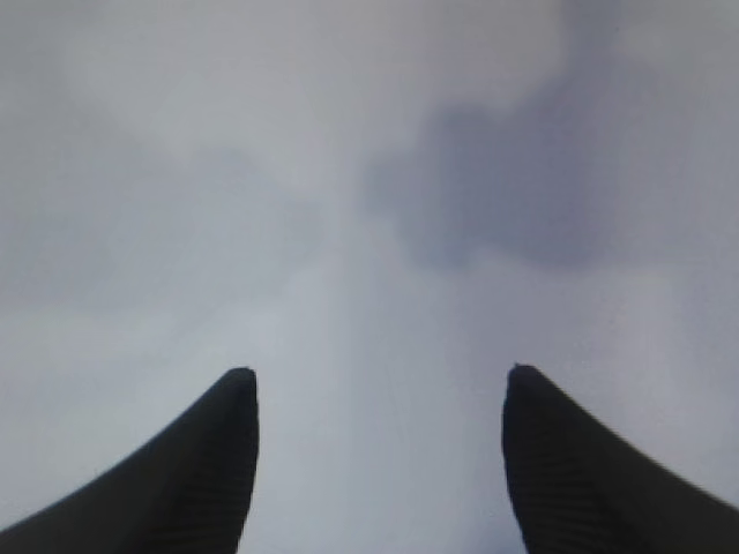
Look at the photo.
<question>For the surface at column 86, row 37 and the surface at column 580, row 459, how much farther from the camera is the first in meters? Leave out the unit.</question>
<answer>0.141</answer>
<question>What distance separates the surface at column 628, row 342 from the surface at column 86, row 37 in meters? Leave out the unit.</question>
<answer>0.247</answer>
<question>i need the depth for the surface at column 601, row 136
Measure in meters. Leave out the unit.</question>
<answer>0.225</answer>
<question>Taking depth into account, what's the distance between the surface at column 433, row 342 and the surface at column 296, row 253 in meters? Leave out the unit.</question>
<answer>0.067</answer>
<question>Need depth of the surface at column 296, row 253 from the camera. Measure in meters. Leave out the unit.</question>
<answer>0.230</answer>
